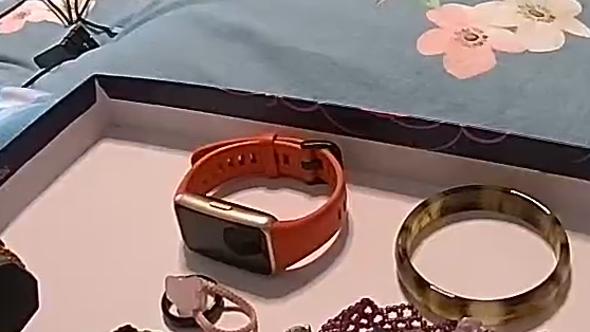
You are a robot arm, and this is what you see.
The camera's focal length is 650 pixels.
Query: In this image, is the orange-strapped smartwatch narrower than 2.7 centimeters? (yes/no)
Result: No.
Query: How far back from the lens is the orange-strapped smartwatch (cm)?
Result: 22.5 centimeters.
